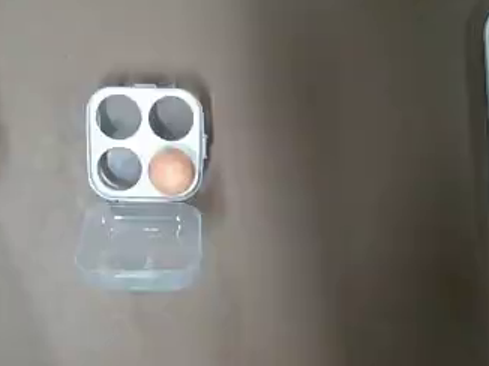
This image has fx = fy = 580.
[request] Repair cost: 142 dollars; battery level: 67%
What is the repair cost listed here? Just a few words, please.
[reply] 142 dollars
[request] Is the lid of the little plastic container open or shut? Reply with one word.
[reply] Open
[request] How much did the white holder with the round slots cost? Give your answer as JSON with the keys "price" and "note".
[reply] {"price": null, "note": "The price can't be told from the photo."}
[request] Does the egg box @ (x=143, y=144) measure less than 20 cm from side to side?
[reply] Yes
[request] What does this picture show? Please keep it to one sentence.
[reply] A small white egg holder with four round slots and a clear lid folded open sits on a plain brownish surface, with a single brown egg in its lower-right slot.
